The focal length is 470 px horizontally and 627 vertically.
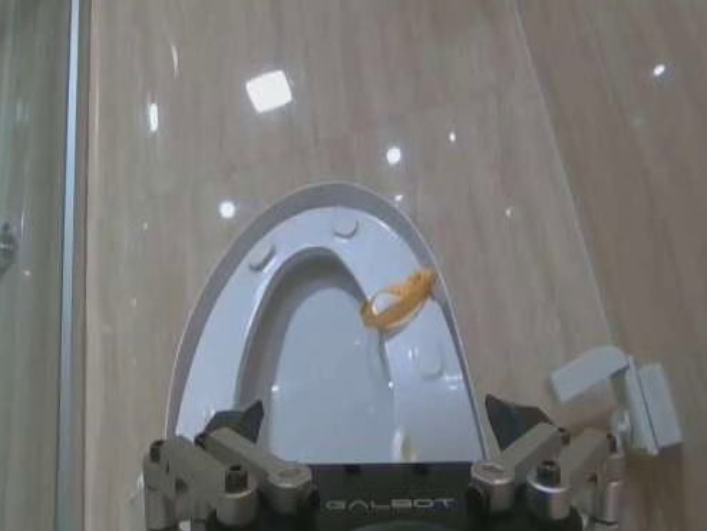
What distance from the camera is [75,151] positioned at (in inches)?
44.46

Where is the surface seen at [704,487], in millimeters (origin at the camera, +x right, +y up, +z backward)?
(421, -199, -540)

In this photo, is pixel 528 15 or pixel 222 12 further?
pixel 222 12

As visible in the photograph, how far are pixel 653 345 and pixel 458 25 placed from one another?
664 mm

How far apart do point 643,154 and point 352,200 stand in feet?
1.287

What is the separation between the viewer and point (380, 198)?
2.241ft

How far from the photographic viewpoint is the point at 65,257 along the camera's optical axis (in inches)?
41.22

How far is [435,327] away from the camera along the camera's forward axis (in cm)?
53.7

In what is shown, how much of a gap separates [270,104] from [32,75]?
0.672m

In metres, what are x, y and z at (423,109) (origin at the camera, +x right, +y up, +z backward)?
(0.153, 0.253, -1.006)

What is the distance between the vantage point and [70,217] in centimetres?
106.7

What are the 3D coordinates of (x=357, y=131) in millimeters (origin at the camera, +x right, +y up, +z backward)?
(10, 223, -1028)

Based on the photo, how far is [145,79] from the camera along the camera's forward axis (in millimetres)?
1184

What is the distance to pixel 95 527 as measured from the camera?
87.9cm

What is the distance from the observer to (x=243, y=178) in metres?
1.055

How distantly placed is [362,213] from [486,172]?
1.217ft

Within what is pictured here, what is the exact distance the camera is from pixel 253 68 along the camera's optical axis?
44.42 inches

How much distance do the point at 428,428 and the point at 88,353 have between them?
845mm

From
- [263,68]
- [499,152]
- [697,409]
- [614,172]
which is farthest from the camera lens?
[263,68]

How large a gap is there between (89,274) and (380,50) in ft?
2.551

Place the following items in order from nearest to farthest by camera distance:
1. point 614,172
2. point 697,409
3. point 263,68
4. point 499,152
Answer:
point 697,409, point 614,172, point 499,152, point 263,68

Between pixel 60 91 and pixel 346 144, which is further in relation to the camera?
pixel 60 91

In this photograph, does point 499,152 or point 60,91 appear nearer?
point 499,152
